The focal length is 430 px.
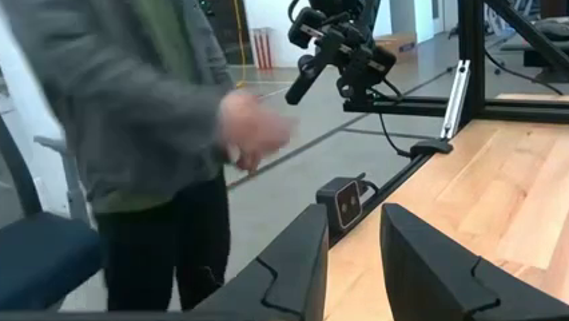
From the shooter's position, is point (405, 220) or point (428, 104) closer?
point (405, 220)

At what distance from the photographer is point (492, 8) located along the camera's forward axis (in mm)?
712

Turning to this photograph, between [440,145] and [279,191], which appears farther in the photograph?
[279,191]

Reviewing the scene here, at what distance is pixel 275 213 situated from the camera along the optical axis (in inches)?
90.95

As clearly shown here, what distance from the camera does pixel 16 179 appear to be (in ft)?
3.962

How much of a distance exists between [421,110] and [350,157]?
209.1 cm

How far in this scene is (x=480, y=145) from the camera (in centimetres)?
64.3

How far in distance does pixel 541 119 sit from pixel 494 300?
76.1 centimetres

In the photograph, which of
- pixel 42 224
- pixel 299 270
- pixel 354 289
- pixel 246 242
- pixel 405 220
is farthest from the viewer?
pixel 246 242

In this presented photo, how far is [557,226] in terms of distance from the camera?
1.367ft

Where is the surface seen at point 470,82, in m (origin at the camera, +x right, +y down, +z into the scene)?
(0.333, -0.139, 0.746)

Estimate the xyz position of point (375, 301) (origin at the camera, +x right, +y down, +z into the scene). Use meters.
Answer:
(0.077, 0.118, 0.362)

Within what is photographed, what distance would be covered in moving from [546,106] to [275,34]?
511.4cm

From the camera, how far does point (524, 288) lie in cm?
6.3

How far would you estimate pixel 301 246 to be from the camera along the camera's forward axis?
0.265 ft

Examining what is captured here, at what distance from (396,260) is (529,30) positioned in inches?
28.33

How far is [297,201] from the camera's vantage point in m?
2.405
